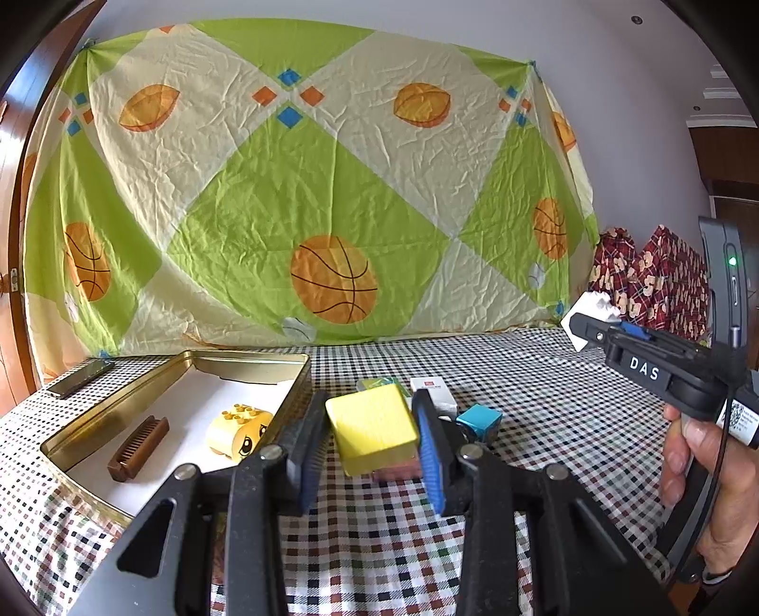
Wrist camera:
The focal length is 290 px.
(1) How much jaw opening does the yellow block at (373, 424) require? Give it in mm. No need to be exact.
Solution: Approx. 28 millimetres
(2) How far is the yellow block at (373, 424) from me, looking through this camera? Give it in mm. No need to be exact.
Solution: Approx. 98 millimetres
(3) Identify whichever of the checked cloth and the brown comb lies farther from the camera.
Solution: The brown comb
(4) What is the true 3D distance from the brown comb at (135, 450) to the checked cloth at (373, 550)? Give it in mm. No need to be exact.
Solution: Approx. 215 millimetres
